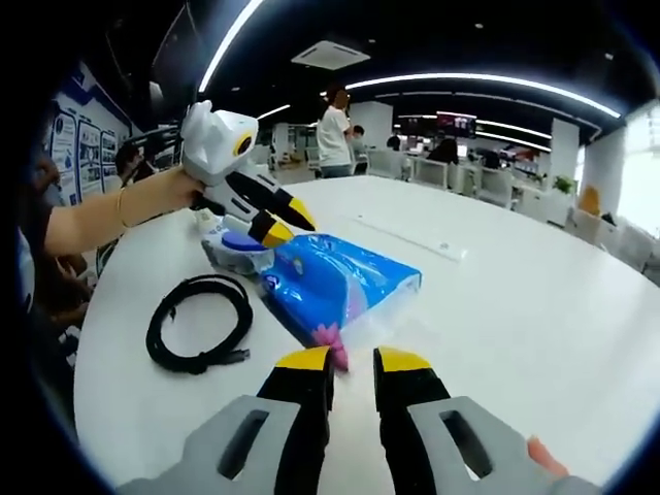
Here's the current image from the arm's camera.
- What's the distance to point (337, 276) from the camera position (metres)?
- Close to 0.166 m.
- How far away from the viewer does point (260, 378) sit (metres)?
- Close to 0.139 m.
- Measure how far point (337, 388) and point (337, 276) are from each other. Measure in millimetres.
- Close to 87 mm.
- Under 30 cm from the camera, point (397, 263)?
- Yes.
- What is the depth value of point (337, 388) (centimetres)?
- The camera is 13.9 cm from point (337, 388).
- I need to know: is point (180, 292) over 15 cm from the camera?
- Yes.
